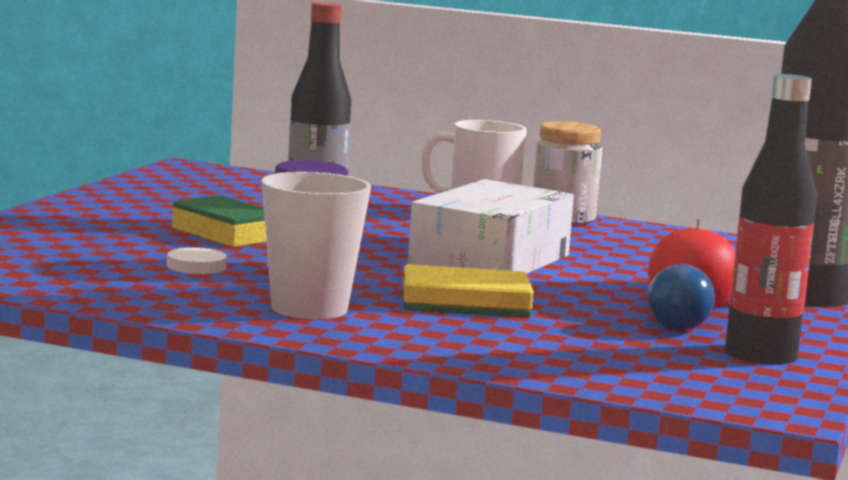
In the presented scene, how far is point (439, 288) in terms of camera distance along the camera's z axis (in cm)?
154.0

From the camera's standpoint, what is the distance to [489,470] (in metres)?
2.312

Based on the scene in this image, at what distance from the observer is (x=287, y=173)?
153.7cm

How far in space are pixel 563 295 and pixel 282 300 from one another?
27.8cm

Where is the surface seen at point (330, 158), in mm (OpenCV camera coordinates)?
(-92, -80, 1768)

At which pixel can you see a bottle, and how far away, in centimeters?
(774, 235), 143.2 centimeters

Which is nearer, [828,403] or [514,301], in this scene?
[828,403]

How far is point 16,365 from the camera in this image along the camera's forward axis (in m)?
3.643

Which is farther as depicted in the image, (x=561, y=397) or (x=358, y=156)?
(x=358, y=156)

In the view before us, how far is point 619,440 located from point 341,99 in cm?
56.7

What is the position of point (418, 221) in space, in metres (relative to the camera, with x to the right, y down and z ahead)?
(-0.005, -0.017, 1.685)

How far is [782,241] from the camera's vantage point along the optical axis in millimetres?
1433

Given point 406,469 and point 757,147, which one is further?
point 406,469

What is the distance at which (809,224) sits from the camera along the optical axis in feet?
4.727

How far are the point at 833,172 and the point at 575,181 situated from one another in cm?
35.3

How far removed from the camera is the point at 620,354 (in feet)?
4.776

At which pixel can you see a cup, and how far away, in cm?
(313,240), 147.4 cm

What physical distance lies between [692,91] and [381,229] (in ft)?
1.604

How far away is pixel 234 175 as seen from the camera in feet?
6.811
